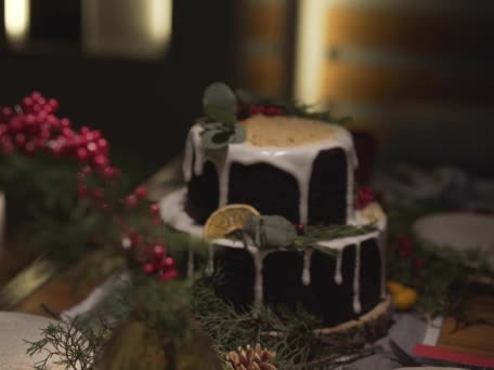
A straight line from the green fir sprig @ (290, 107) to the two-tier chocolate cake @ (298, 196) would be fourteen centimetres long.
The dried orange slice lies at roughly one hundred ten centimetres from the camera.
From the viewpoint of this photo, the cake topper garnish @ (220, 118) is one hundred thirteen centimetres away.
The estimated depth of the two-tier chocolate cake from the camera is one hundred twelve centimetres.
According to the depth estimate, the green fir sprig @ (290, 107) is one hundred twenty-two centimetres from the camera.
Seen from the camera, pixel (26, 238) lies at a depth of seventy-eight centimetres.
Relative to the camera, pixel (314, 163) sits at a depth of one hundred eleven centimetres.
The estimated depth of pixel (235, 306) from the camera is one hundred thirteen centimetres.
